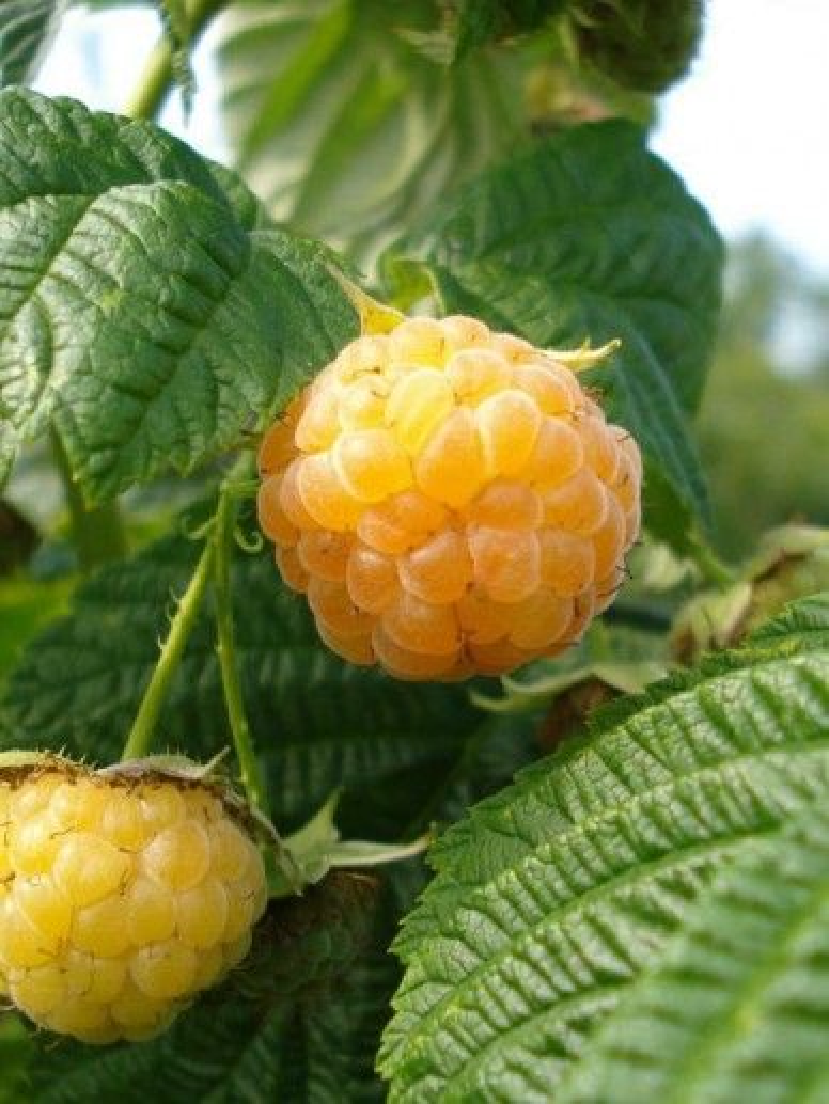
1. Judging by the image, how wide do you think the yellow raspberry near [447, 500] is? Roughly is fine.
2 cm
2. What's the biggest dimension of the thorny stem near [229, 652]?
a: 2 cm
b: 3 cm
a: 2 cm
3. How far off is the thorny stem near [229, 652] from whoever took this picture?
a: 18 cm
b: 26 cm
a: 18 cm
